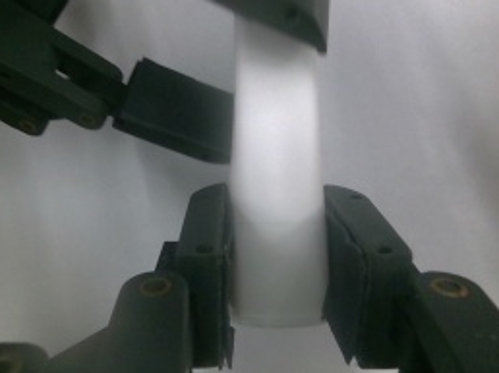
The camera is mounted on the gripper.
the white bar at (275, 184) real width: 17 millimetres
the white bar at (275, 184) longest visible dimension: 57 millimetres
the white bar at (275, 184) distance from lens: 80 millimetres
